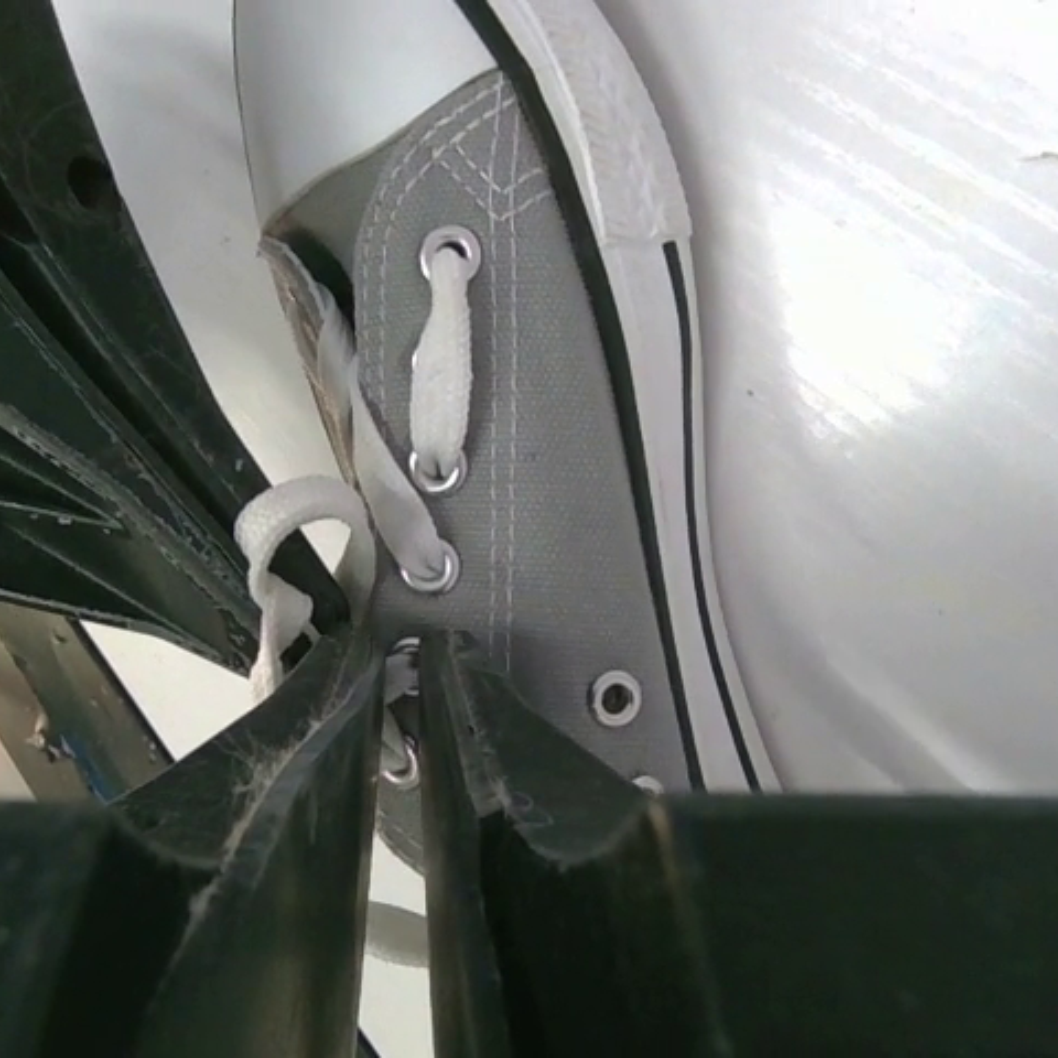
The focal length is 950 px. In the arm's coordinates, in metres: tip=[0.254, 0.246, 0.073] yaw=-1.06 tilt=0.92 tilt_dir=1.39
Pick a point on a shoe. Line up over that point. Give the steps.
Shoe: at (470, 203)
Going straight down, the gripper lands at: (397, 641)
Offset right in the picture ~ -0.008 m, after correcting for the viewing angle (in raw pixels, the point is right of the landing spot)
Offset up in the picture ~ 0.065 m
Picture right, in the arm's axes = (cos(yaw), sin(yaw)) = (cos(-1.06), sin(-1.06)) = (0.489, -0.872)
Picture up, in the arm's axes = (-sin(yaw), cos(yaw)) = (0.872, 0.489)
Move = offset right * picture right + offset up * picture up = -0.008 * (0.489, -0.872) + 0.065 * (0.872, 0.489) = (0.053, 0.039) m
New position = tip + move = (0.254, 0.246) + (0.053, 0.039) = (0.307, 0.285) m
Distance to move = sqrt(0.053**2 + 0.039**2) = 0.066 m
Lined up to begin with (within 0.02 m)? 0.066 >= 0.02, so no
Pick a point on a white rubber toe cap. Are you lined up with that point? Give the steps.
White rubber toe cap: at (347, 65)
Going straight down, the gripper lands at: (397, 641)
Offset right in the picture ~ -0.035 m
Offset up in the picture ~ 0.087 m
Picture right, in the arm's axes = (cos(yaw), sin(yaw)) = (cos(-1.06), sin(-1.06)) = (0.489, -0.872)
Picture up, in the arm's axes = (-sin(yaw), cos(yaw)) = (0.872, 0.489)
Move = offset right * picture right + offset up * picture up = -0.035 * (0.489, -0.872) + 0.087 * (0.872, 0.489) = (0.059, 0.073) m
New position = tip + move = (0.254, 0.246) + (0.059, 0.073) = (0.313, 0.319) m
Distance to move = sqrt(0.059**2 + 0.073**2) = 0.094 m
Lined up (within 0.02 m)? 0.094 >= 0.02, so no
